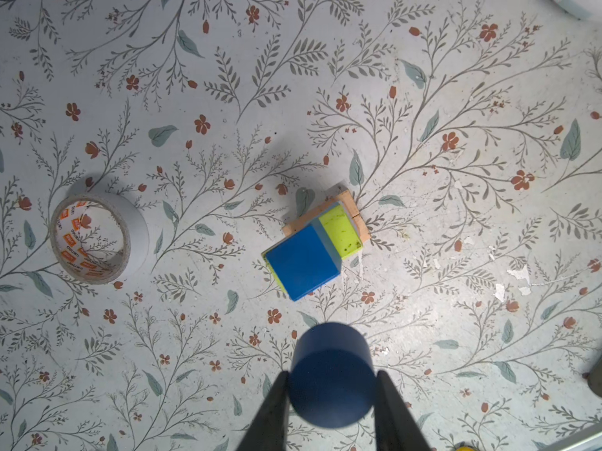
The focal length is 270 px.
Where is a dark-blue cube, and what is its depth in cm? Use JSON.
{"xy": [304, 259], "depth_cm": 13.9}
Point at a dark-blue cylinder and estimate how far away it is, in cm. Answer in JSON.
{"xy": [332, 379], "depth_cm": 8.8}
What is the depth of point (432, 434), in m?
0.295
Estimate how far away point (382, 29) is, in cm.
24.1
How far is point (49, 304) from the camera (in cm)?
31.6
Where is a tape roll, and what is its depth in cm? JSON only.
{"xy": [100, 231], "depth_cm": 29.6}
